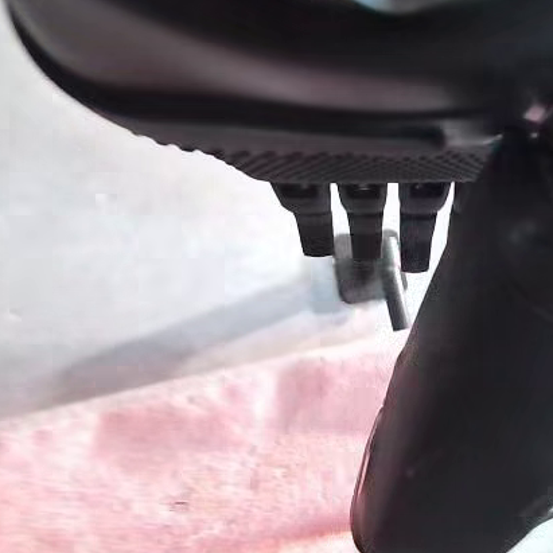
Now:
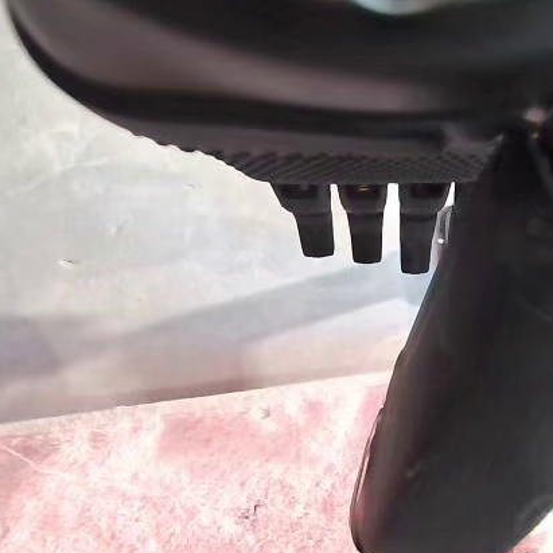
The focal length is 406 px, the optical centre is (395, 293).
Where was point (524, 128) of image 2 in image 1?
on the gripper
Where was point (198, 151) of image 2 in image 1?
on the gripper
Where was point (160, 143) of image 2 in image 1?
on the gripper
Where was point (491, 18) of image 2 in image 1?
on the gripper
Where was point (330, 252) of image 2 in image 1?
on the gripper
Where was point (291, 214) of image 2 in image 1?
on the gripper
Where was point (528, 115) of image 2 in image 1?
on the gripper
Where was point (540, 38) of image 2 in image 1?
on the gripper
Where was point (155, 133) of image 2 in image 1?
on the gripper
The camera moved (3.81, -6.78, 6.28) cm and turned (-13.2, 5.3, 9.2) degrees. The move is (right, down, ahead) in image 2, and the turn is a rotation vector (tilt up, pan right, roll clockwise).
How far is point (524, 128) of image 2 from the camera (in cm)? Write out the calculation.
Same point in image 1: it moves with the camera, so can't triangulate
Estimated depth ~ 5.3 cm
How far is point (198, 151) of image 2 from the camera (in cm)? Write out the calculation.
Same point in image 1: it moves with the camera, so can't triangulate
Estimated depth ~ 4.3 cm
